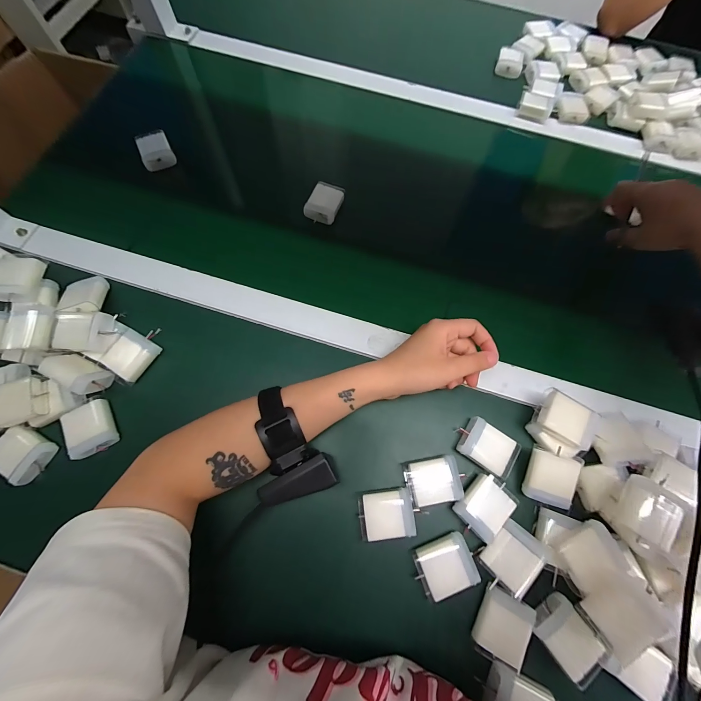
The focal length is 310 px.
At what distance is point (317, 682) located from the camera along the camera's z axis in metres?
0.211

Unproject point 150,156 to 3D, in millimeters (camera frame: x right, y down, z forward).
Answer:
(-278, -269, 424)

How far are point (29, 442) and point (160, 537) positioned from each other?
22.4 cm

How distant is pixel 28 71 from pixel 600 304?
4.412 ft

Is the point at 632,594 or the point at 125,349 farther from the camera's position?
the point at 125,349

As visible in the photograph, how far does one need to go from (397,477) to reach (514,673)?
175mm

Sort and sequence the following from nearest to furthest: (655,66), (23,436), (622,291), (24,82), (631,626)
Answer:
(631,626) → (23,436) → (622,291) → (655,66) → (24,82)

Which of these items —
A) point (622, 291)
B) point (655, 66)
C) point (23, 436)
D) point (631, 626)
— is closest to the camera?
point (631, 626)

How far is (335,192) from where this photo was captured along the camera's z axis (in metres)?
0.416

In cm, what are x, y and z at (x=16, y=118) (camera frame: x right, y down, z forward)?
(-80.7, -56.1, 73.8)

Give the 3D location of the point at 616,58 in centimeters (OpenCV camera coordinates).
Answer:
(46.9, -51.5, 53.9)

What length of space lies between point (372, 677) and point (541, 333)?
518 mm

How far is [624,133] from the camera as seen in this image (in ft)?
1.644

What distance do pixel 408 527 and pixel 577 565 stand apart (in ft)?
0.478

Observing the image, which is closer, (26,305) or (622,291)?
(26,305)

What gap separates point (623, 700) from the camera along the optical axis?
9.71 inches

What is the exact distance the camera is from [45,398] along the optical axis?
1.015 ft

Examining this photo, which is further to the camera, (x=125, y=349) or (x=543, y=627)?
(x=125, y=349)

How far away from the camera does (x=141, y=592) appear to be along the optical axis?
0.187 meters

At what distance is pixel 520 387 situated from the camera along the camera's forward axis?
0.348 metres

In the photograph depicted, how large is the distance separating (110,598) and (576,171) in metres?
1.082

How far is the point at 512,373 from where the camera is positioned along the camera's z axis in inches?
14.08

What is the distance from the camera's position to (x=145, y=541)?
0.672 feet
